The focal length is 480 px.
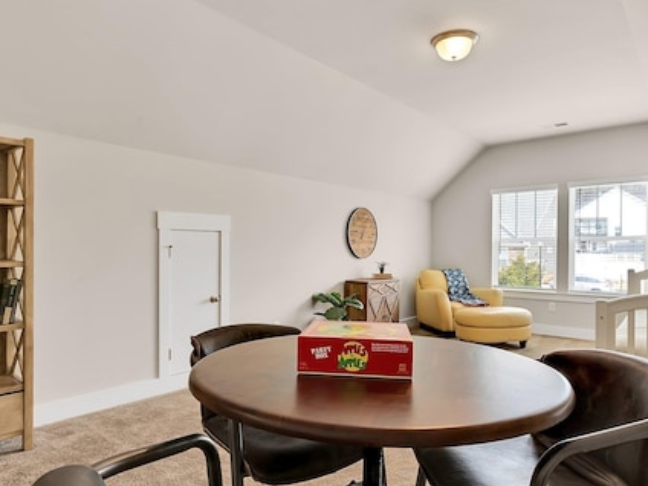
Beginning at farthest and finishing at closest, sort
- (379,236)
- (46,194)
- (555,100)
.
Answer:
(379,236) > (555,100) > (46,194)

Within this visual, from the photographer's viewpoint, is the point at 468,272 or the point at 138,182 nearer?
the point at 138,182

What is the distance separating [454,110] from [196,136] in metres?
2.73

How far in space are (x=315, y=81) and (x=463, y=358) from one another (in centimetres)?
309

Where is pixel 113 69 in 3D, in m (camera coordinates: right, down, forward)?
(-1.31, -1.08, 3.07)

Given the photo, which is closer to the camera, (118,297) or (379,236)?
(118,297)

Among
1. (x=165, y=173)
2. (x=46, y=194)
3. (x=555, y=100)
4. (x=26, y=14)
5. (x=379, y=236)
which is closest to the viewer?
(x=26, y=14)

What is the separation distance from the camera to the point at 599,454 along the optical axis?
53.4 inches

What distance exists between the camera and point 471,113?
523cm

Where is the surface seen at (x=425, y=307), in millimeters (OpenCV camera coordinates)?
(1304, 840, 6120)

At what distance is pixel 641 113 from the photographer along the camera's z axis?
5.26 meters

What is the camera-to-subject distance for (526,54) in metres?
3.65

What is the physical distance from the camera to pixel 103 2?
2663 millimetres

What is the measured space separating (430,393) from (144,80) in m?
2.93

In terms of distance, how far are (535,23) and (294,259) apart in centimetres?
299

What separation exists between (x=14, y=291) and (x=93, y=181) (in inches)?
39.5

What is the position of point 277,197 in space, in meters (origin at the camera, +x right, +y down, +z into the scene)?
(-0.47, -0.45, 4.89)

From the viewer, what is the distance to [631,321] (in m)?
3.08

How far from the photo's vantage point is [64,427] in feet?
10.0

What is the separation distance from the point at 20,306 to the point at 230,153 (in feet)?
6.84

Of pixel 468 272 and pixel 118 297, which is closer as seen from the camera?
pixel 118 297

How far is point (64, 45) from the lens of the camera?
9.13ft

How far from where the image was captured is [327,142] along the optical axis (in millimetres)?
4865
